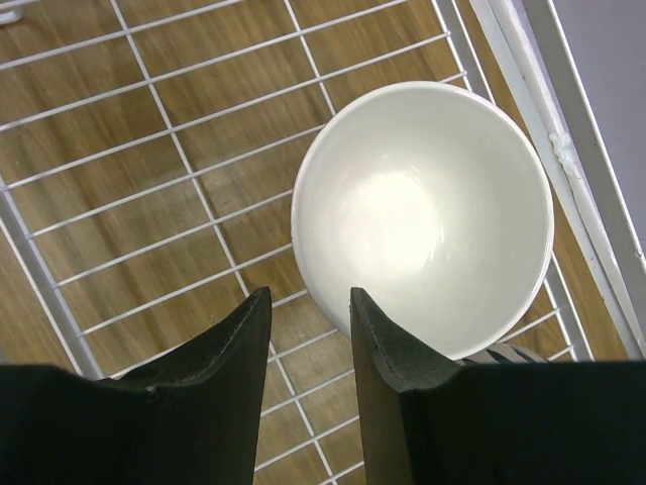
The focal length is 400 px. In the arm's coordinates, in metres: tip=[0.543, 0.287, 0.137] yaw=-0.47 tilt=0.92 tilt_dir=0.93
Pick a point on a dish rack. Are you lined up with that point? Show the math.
Dish rack: at (45, 202)
Spot straight below the gripper: (279, 279)
Gap right in the image ≈ -0.139 m
Gap up in the image ≈ 0.048 m
Image right, in the arm's axes = (cos(yaw), sin(yaw)) = (cos(-0.47), sin(-0.47)) = (0.892, -0.453)
Image up, in the arm's axes = (-sin(yaw), cos(yaw)) = (0.453, 0.892)
Move = gap right × image right + gap up × image up = -0.139 × (0.892, -0.453) + 0.048 × (0.453, 0.892) = (-0.102, 0.106) m
Goal = tip + move = (0.543, 0.287) + (-0.102, 0.106) = (0.441, 0.393) m
Distance to move = √((-0.102)² + 0.106²) = 0.147 m
Lined up (within 0.02 m)? 0.147 ≥ 0.02, so no
